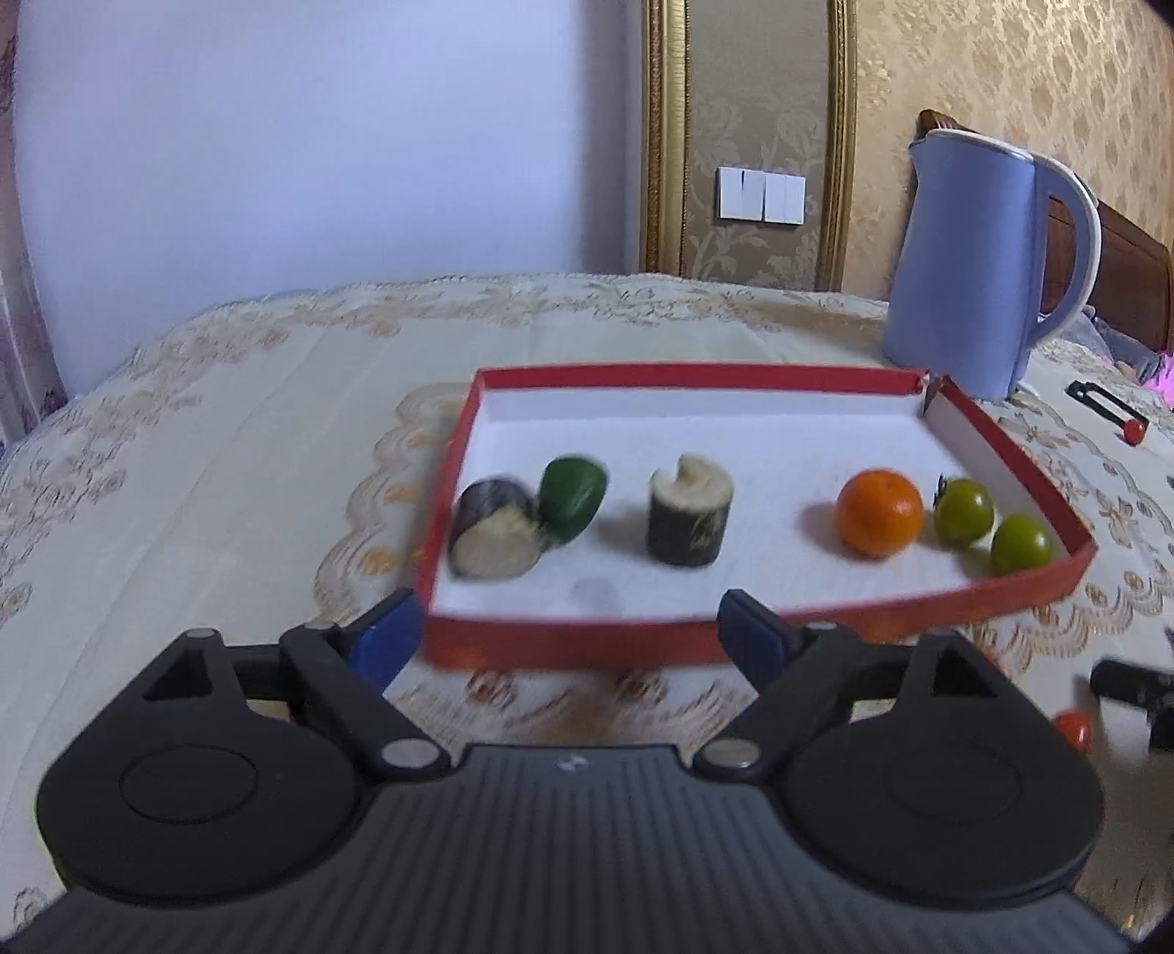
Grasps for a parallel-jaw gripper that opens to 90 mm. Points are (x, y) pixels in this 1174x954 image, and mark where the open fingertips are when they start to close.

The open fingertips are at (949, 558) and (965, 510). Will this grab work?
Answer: Yes

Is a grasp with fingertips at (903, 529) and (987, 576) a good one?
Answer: No

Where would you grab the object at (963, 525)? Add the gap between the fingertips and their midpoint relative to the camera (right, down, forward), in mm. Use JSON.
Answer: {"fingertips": [[898, 486], [1005, 575]], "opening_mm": 80, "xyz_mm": [190, 32, 230]}

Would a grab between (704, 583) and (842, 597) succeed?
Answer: No

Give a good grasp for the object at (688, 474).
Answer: [[621, 525], [746, 546]]

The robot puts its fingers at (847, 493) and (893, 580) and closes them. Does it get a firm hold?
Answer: Yes

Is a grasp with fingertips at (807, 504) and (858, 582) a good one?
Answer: No

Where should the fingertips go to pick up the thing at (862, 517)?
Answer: [[824, 488], [933, 575]]

